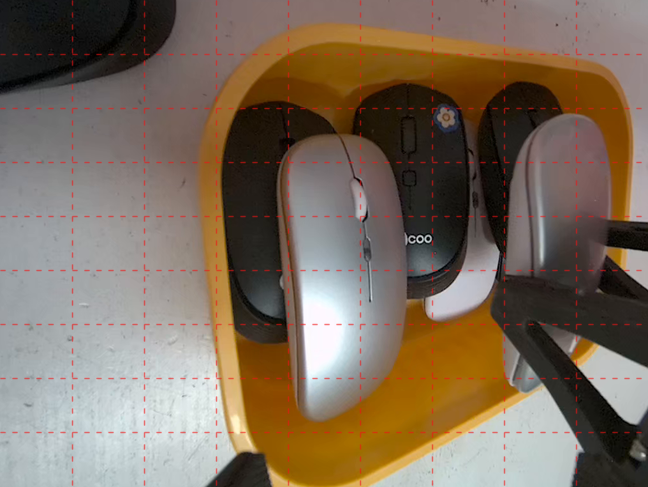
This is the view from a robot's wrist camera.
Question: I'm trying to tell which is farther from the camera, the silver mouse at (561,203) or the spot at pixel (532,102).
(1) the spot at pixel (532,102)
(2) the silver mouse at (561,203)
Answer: 1

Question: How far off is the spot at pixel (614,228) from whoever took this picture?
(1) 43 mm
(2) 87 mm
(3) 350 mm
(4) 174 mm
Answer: 4

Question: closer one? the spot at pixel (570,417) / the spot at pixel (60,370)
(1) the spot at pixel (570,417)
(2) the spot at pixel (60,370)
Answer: 1

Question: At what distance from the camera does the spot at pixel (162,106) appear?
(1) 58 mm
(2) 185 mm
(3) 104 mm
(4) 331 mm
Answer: 2

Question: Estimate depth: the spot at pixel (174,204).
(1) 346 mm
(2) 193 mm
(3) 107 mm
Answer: 2

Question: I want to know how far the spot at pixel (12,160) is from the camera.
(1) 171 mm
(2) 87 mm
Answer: 1

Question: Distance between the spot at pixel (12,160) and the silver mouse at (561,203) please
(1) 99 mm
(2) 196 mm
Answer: 2

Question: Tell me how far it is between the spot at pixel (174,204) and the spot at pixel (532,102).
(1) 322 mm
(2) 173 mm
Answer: 2

